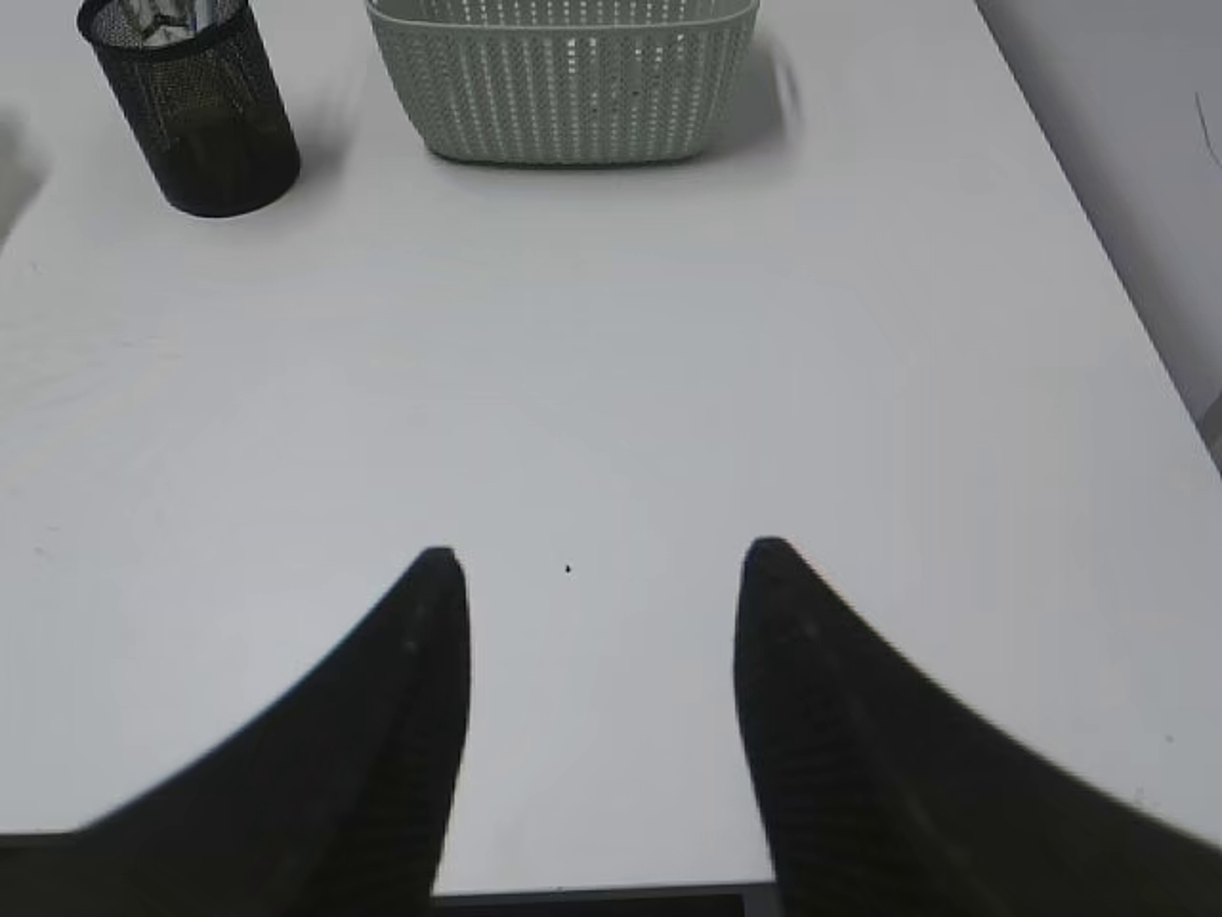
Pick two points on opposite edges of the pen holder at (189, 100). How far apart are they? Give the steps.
Actual size ≈ 7.6 cm
Edges: (126, 121), (271, 71)
Size in pixels = √((271 − 126)² + (121 − 71)²) = 153 px
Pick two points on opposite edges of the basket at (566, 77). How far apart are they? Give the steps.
Actual size ≈ 18.1 cm
Edges: (394, 84), (734, 84)
Size in pixels = 734 − 394 = 340 px
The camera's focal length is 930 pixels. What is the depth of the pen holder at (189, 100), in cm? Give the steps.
Depth = focal length × actual size / size in pixels = 930 × 7.6 / 153 = 46.2 cm
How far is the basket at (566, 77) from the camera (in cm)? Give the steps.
Depth = focal length × actual size / size in pixels = 930 × 18.1 / 340 = 49.5 cm
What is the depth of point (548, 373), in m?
0.440
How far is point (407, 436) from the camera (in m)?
0.418
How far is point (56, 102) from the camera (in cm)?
57.8
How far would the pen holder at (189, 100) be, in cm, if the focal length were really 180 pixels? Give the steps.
Depth = focal length × actual size / size in pixels = 180 × 7.6 / 153 = 8.9 cm
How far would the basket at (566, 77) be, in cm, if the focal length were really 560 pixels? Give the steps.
Depth = focal length × actual size / size in pixels = 560 × 18.1 / 340 = 29.8 cm
